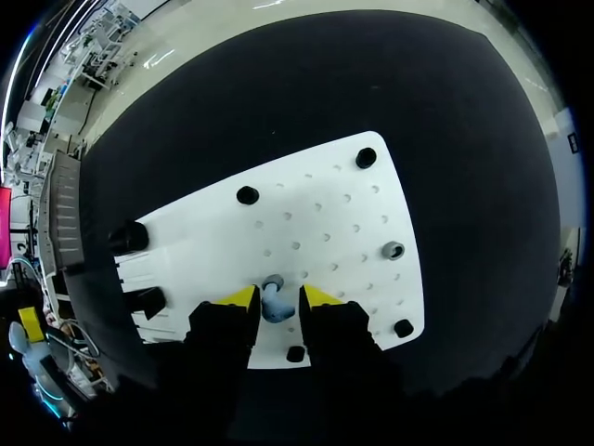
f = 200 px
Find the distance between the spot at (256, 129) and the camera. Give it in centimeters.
The camera is 14.2 centimeters from the spot at (256, 129).
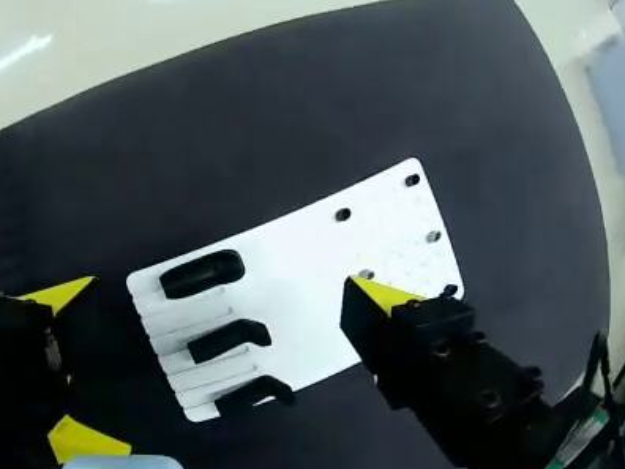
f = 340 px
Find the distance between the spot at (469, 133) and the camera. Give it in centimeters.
The camera is 34.7 centimeters from the spot at (469, 133).
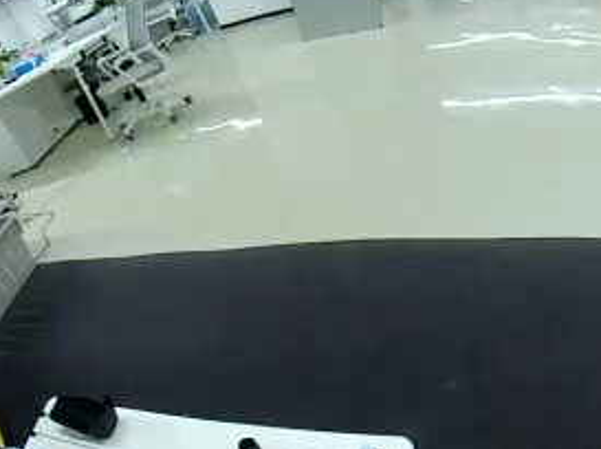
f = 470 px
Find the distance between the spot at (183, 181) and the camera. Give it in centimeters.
The camera is 234.2 centimeters from the spot at (183, 181).
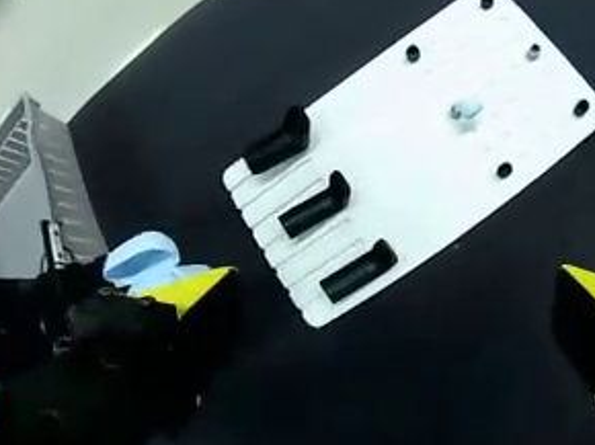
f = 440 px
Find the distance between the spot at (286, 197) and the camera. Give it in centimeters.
The camera is 36.6 centimeters from the spot at (286, 197).
